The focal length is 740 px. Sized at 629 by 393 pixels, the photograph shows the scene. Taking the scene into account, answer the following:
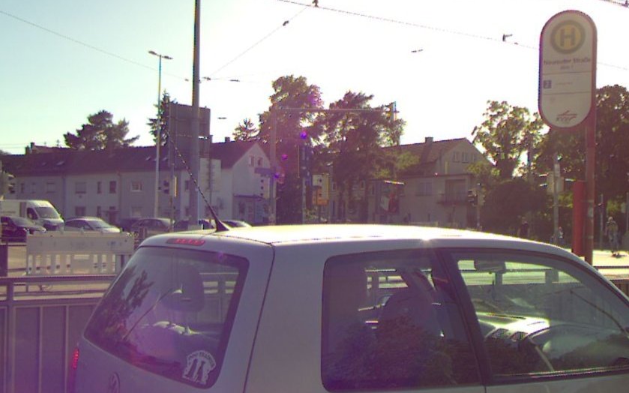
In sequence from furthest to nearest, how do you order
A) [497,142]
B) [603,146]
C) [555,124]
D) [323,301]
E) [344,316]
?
[497,142]
[603,146]
[555,124]
[344,316]
[323,301]

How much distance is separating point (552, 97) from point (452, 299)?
5.74 meters

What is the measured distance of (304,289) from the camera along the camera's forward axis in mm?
2342

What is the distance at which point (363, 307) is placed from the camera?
13.1 ft

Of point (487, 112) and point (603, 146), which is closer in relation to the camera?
point (603, 146)

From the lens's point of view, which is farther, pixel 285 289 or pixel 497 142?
pixel 497 142

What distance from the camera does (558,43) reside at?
7892 millimetres

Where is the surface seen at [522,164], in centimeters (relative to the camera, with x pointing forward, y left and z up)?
(7237, -1950, 284)

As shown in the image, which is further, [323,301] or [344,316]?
[344,316]

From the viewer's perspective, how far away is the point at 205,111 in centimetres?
3314

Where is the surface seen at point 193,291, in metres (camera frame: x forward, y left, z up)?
(2.89, 0.48, -0.36)

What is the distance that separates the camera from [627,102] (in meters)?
68.8

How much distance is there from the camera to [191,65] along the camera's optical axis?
1261 inches

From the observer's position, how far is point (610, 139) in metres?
66.7

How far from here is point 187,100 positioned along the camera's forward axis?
1269 inches

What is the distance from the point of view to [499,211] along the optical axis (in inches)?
2935

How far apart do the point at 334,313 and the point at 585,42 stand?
5.51m

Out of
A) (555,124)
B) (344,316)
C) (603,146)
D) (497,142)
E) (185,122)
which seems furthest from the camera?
(497,142)

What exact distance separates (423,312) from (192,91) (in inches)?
1182

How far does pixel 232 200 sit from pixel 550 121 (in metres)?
68.2

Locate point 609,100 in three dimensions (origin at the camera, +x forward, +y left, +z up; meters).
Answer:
(68.03, -25.79, 8.10)

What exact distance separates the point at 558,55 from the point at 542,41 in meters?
0.25

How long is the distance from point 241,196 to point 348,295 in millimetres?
73589
